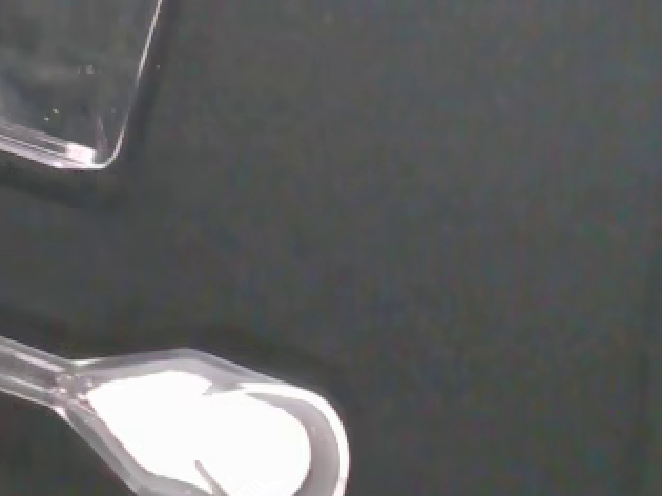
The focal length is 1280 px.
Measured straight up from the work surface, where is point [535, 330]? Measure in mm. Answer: 0
